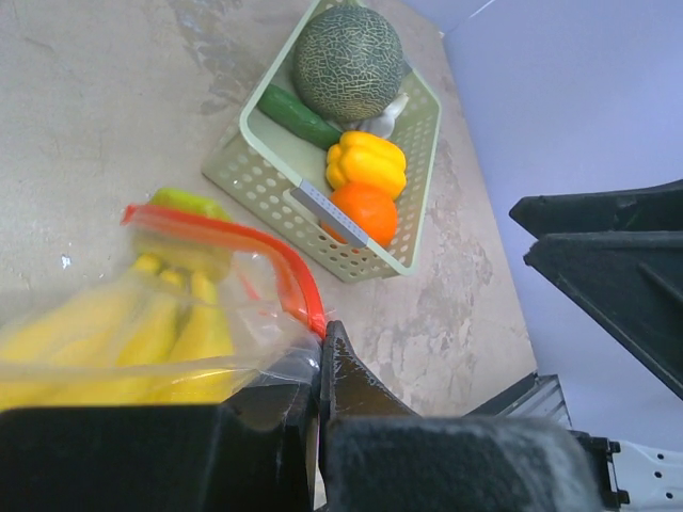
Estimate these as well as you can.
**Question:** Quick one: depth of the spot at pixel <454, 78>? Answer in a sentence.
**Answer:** The z-distance from the camera to the spot at pixel <454, 78> is 0.838 meters.

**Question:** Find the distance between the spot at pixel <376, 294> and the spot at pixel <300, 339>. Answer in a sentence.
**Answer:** A string stretched from the spot at pixel <376, 294> to the spot at pixel <300, 339> would measure 0.358 meters.

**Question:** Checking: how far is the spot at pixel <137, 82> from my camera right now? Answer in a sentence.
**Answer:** The z-distance from the camera to the spot at pixel <137, 82> is 0.340 meters.

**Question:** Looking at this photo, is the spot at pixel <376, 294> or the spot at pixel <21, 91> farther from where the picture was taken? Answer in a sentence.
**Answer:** Of the spot at pixel <376, 294> and the spot at pixel <21, 91>, the one sitting further away is the spot at pixel <376, 294>.

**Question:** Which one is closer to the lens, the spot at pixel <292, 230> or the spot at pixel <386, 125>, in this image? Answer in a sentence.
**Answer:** The spot at pixel <292, 230> and the spot at pixel <386, 125> differ in depth, and the closer of them is the spot at pixel <292, 230>.

